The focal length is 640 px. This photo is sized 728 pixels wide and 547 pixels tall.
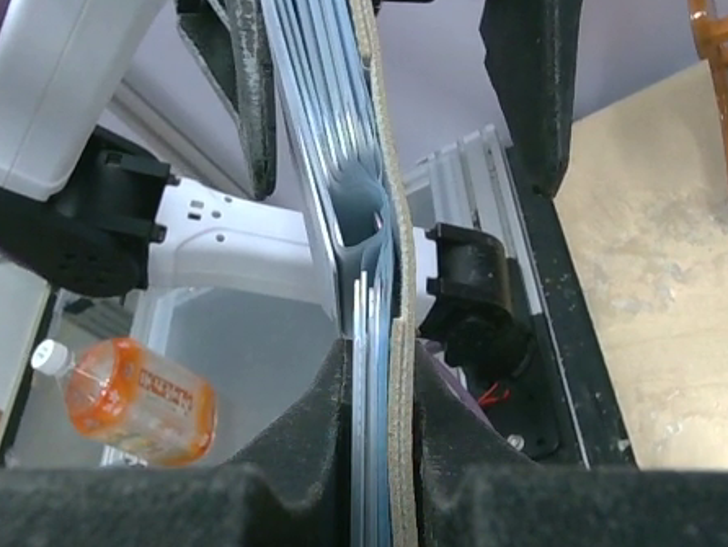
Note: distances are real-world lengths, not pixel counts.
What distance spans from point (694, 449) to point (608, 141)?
1.071 ft

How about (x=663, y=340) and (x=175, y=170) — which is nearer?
(x=663, y=340)

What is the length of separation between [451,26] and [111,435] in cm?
53.3

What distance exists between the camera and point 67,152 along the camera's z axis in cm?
34.7

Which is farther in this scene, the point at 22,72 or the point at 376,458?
the point at 22,72

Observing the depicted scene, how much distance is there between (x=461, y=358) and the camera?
510 mm

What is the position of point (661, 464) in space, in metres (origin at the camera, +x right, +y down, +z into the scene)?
(0.216, 0.139, 0.454)

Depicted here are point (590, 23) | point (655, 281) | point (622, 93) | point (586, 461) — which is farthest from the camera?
point (622, 93)

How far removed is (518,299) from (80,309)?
37.89 inches

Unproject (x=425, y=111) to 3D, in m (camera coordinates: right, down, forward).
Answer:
(0.070, -0.184, 0.731)

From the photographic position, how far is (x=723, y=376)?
460 millimetres

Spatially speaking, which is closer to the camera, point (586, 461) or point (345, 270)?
point (345, 270)

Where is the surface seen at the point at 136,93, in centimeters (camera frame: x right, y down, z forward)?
(-23.6, -18.6, 67.2)

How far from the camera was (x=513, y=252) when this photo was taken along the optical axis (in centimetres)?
63.8

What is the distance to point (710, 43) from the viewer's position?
42.9cm

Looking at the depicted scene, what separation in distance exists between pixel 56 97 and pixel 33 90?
1.0 centimetres

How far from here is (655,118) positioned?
0.624 meters

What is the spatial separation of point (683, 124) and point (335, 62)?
591mm

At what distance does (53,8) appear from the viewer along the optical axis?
28.3 cm

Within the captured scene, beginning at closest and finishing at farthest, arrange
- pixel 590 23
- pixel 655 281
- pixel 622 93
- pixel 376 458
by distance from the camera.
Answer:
pixel 376 458 < pixel 655 281 < pixel 590 23 < pixel 622 93

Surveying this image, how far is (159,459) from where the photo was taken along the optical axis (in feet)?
2.281

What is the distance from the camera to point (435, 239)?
1.566 feet

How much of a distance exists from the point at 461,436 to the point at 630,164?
1.947ft
